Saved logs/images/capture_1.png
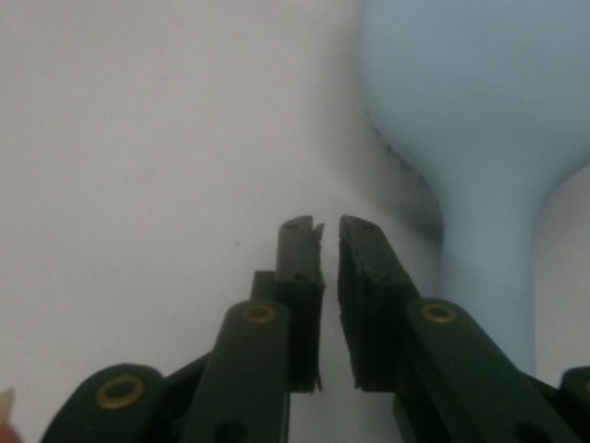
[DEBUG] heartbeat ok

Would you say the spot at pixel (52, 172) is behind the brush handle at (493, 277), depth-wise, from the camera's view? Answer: yes
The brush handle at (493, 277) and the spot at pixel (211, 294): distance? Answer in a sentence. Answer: From the brush handle at (493, 277) to the spot at pixel (211, 294) it is 8.3 centimetres.
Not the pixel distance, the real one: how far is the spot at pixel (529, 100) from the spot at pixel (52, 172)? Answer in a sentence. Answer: The estimated distance from the spot at pixel (52, 172) to the spot at pixel (529, 100) is 15.5 centimetres.
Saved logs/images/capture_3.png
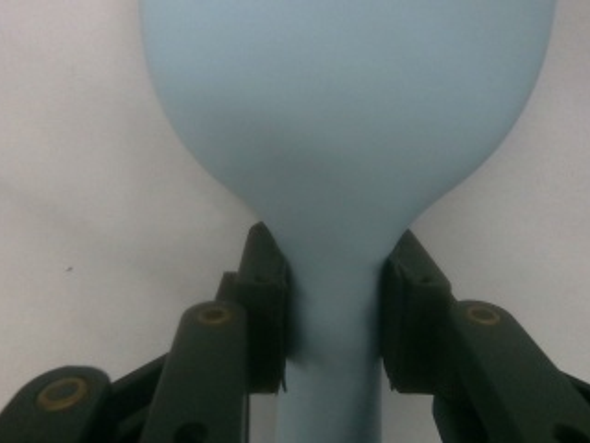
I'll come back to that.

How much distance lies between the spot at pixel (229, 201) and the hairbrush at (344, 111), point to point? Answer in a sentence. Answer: The direct distance between the spot at pixel (229, 201) and the hairbrush at (344, 111) works out to 5.2 centimetres.
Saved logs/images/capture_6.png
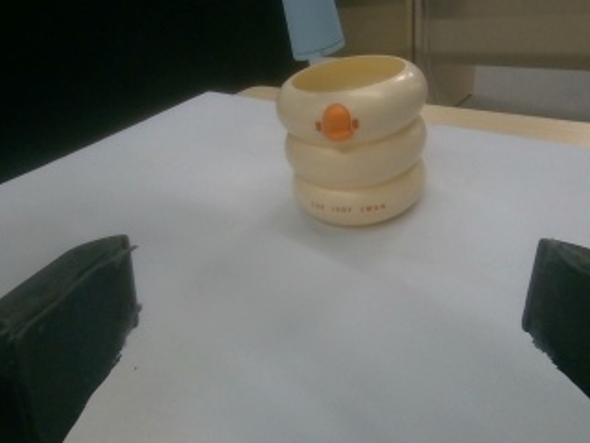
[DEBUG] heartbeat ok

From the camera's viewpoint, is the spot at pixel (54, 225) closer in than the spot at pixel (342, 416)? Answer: no
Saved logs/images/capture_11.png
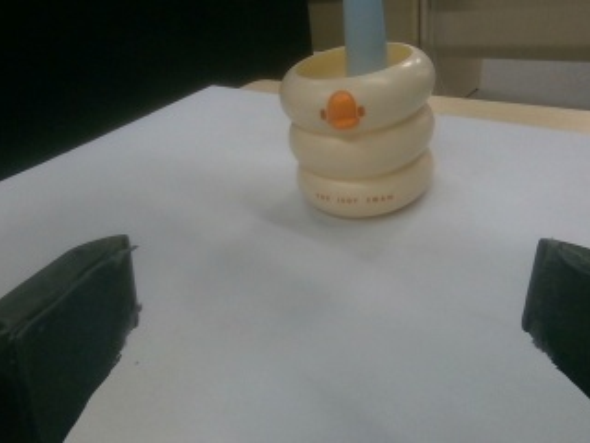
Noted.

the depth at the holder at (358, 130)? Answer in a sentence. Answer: The holder at (358, 130) appears at a camera distance of 24.2 centimetres.
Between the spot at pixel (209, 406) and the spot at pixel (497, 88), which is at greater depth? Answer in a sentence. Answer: Of the spot at pixel (209, 406) and the spot at pixel (497, 88), the more remote from the camera is the spot at pixel (497, 88).
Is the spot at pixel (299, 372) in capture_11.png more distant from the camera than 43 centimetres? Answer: no
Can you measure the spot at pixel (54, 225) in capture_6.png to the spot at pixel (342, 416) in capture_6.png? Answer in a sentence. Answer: From the spot at pixel (54, 225) in capture_6.png to the spot at pixel (342, 416) in capture_6.png it is 32.9 centimetres.
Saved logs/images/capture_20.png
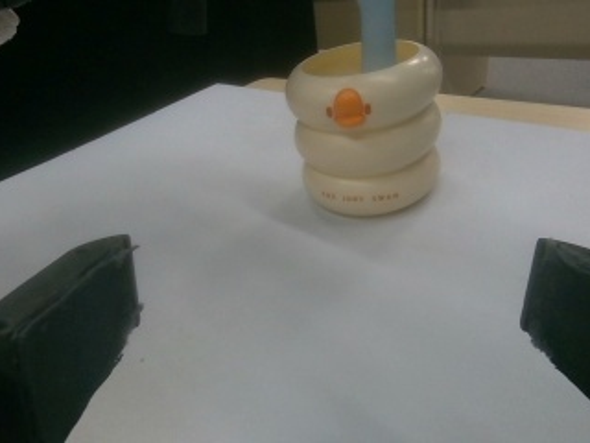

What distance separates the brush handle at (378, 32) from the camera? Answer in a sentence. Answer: The brush handle at (378, 32) has a depth from the camera of 24.4 centimetres.
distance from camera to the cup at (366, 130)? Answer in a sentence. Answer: The z-distance from the camera to the cup at (366, 130) is 24.5 centimetres.
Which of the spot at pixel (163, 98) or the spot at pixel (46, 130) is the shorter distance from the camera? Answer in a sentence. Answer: Out of the spot at pixel (163, 98) and the spot at pixel (46, 130), closest to the camera is the spot at pixel (46, 130).
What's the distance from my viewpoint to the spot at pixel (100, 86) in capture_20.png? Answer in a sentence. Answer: The spot at pixel (100, 86) in capture_20.png lies at roughly 71.1 centimetres from the camera.
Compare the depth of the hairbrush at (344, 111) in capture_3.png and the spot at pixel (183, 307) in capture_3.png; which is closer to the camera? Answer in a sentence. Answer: For the hairbrush at (344, 111) in capture_3.png versus the spot at pixel (183, 307) in capture_3.png, closer to the camera is the hairbrush at (344, 111) in capture_3.png.
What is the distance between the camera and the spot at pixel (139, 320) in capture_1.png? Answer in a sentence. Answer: The camera is separated from the spot at pixel (139, 320) in capture_1.png by 13.0 centimetres.
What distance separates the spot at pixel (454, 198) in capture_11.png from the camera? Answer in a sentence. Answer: From where the picture was taken, the spot at pixel (454, 198) in capture_11.png is about 29.1 centimetres away.
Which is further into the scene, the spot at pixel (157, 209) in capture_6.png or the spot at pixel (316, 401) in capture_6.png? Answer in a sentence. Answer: Checking the spot at pixel (157, 209) in capture_6.png against the spot at pixel (316, 401) in capture_6.png, the farther from the camera turns out to be the spot at pixel (157, 209) in capture_6.png.
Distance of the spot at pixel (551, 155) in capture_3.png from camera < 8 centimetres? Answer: no
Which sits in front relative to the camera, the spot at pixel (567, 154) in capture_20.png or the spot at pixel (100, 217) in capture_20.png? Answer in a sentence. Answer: Of the spot at pixel (567, 154) in capture_20.png and the spot at pixel (100, 217) in capture_20.png, the one in front from the camera's view is the spot at pixel (567, 154) in capture_20.png.
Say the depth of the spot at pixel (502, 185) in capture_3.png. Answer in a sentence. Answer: The camera's distance to the spot at pixel (502, 185) in capture_3.png comes out to 11.1 centimetres.
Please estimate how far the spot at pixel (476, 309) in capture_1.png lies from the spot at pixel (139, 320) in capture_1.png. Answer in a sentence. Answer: The 3D distance between the spot at pixel (476, 309) in capture_1.png and the spot at pixel (139, 320) in capture_1.png comes to 10.2 centimetres.
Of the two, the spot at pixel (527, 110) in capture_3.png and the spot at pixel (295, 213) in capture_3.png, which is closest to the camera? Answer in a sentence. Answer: Of the spot at pixel (527, 110) in capture_3.png and the spot at pixel (295, 213) in capture_3.png, the lower depth value goes to the spot at pixel (295, 213) in capture_3.png.
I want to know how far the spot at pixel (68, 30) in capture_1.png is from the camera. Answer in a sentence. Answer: The spot at pixel (68, 30) in capture_1.png has a depth from the camera of 16.1 centimetres.
